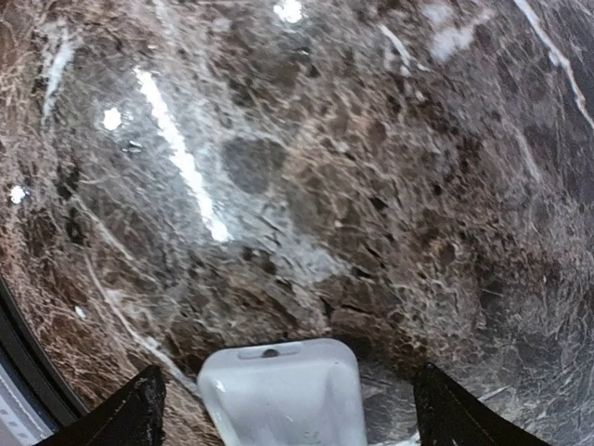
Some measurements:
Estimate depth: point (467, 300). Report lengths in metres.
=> 0.087m
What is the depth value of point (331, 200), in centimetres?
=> 8.4cm
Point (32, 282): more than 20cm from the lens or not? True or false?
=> False
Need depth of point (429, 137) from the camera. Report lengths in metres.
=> 0.077m
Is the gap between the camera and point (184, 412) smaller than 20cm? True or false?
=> True
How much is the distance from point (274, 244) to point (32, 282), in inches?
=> 4.2in
